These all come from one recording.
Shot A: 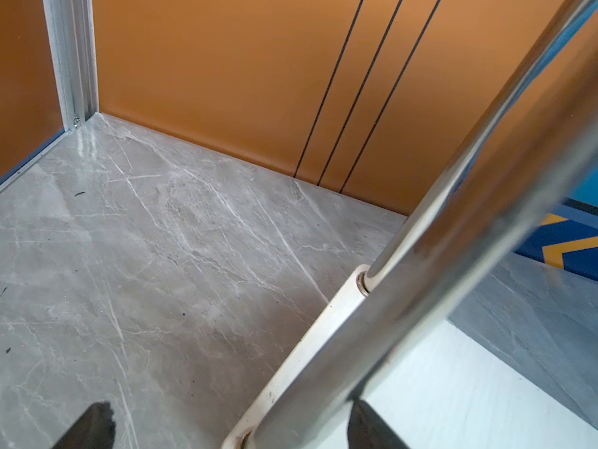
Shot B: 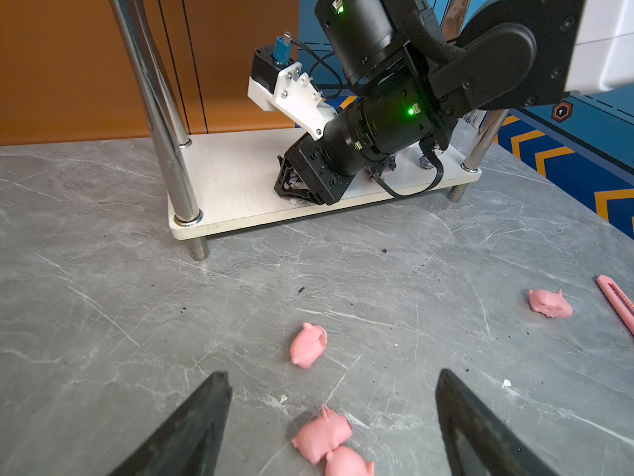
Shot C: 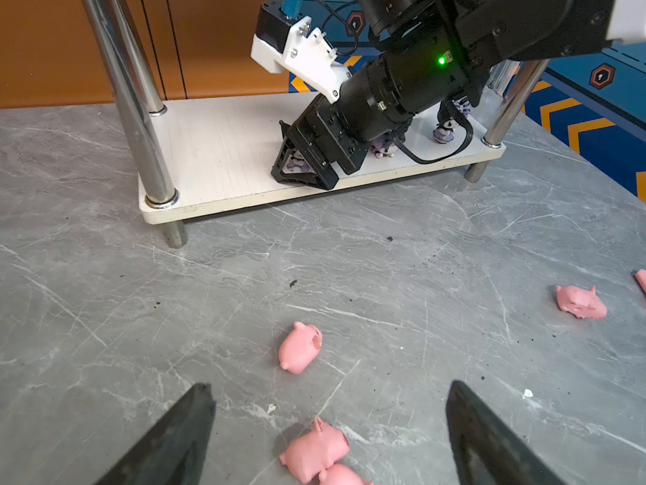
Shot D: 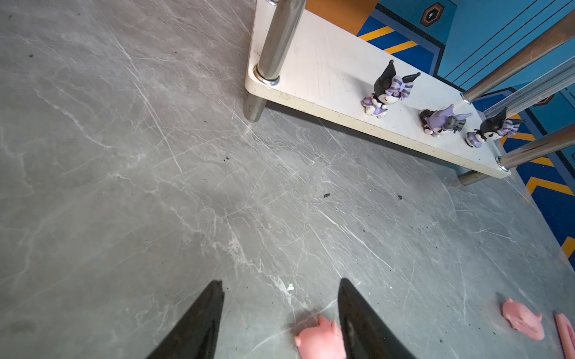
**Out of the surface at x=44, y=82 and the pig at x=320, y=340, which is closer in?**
the pig at x=320, y=340

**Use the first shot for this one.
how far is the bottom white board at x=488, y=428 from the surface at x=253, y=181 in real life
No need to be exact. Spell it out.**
thirty-three centimetres

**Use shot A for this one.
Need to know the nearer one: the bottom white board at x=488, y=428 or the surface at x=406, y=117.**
the bottom white board at x=488, y=428

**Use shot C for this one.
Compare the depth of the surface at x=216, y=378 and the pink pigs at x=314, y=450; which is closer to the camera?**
the pink pigs at x=314, y=450

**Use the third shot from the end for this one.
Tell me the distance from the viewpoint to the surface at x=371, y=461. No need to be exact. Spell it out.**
twenty-two centimetres

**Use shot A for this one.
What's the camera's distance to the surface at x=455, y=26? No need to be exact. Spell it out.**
forty centimetres

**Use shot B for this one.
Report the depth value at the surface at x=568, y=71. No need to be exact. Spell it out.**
fifteen centimetres

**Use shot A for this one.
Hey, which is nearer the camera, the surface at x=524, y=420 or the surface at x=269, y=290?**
the surface at x=524, y=420

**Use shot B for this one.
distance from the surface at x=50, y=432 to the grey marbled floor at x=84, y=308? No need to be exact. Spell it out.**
eleven centimetres

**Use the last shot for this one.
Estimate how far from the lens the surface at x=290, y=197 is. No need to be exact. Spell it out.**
twenty-five centimetres

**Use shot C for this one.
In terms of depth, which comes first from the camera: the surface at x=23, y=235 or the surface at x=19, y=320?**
the surface at x=19, y=320

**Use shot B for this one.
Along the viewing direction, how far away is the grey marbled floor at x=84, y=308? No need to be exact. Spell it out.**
thirty-one centimetres

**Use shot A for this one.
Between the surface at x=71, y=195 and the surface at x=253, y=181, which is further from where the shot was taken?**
the surface at x=253, y=181

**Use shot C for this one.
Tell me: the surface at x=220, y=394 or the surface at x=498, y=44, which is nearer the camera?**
the surface at x=498, y=44

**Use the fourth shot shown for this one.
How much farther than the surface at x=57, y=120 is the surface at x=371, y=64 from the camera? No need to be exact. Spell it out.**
fifteen centimetres

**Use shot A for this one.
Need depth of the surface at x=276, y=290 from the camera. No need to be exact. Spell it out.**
thirty-four centimetres

